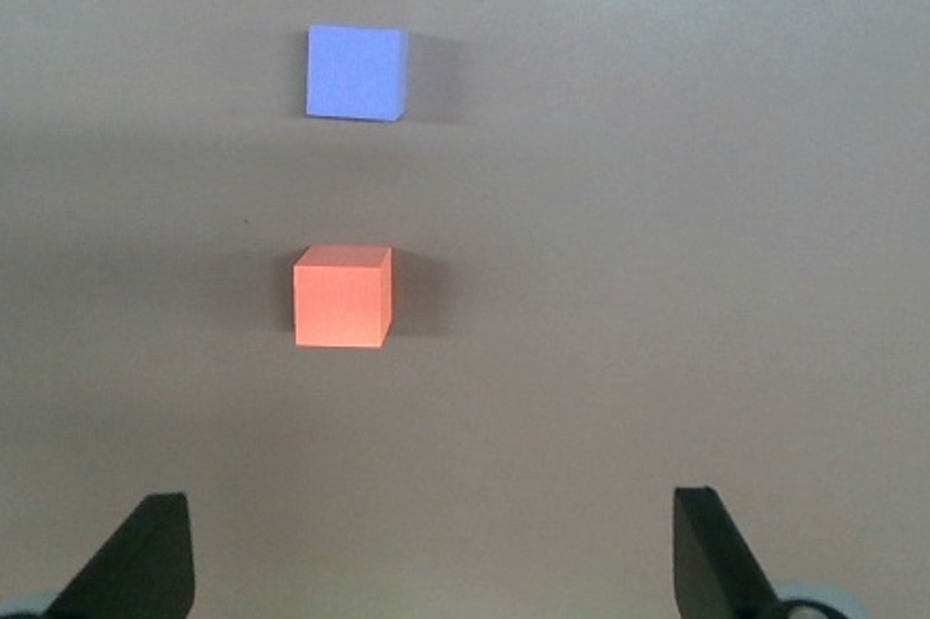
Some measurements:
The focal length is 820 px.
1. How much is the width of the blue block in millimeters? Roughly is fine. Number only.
64
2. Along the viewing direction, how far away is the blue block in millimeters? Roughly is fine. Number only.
546
